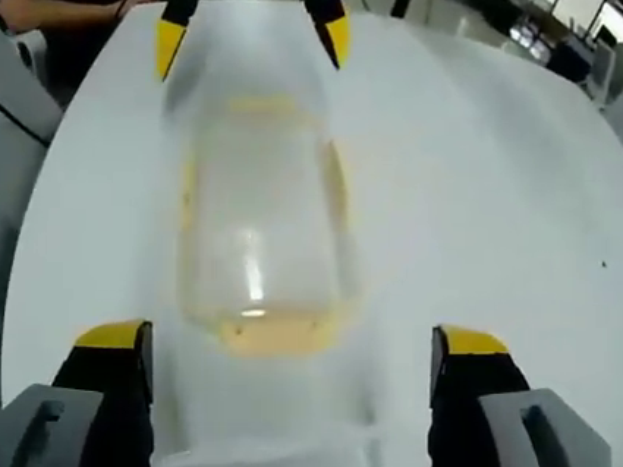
Of the pair the surface at (268,138) and the surface at (242,265), the one farther out is the surface at (268,138).
Looking through the camera, the surface at (115,106) is about 23 centimeters away.
Relative to the camera, the surface at (380,49) sits at a depth of 36 centimeters.
The actual distance between the surface at (380,49) and the surface at (115,106) is close to 34 centimeters.
The camera sees the surface at (425,381) at a depth of 18 centimeters.
